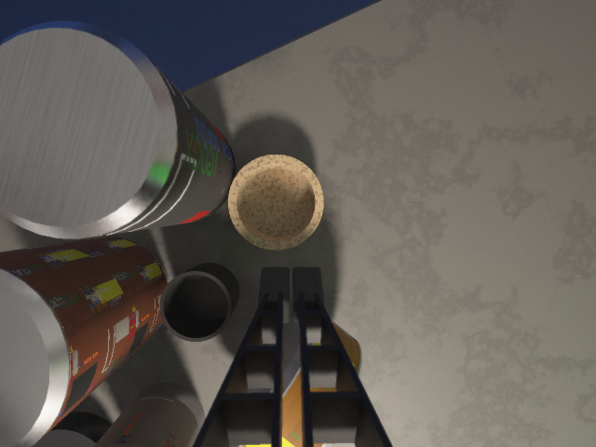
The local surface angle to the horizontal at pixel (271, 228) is 0 deg.
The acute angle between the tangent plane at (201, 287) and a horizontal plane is 0 deg.
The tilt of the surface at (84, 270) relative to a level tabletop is 90 deg.
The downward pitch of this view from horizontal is 87 deg.
